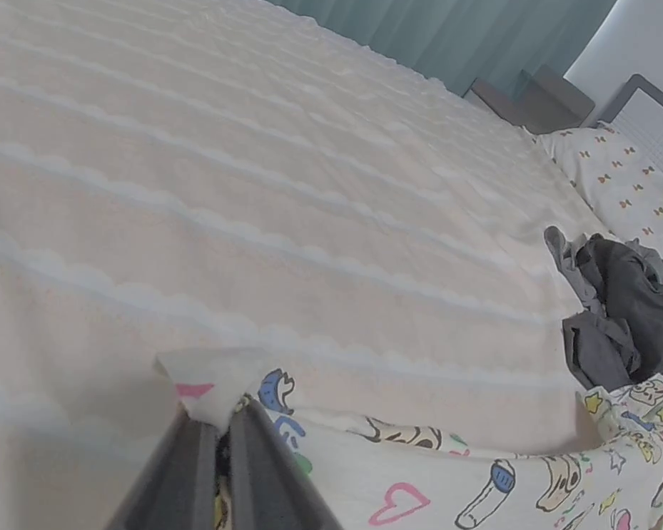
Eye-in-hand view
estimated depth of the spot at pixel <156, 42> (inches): 14.5
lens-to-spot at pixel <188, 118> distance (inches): 11.9
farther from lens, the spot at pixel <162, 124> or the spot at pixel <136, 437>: spot at pixel <162, 124>
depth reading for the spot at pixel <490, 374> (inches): 12.1
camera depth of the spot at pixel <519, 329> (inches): 14.8
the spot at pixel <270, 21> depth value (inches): 25.9
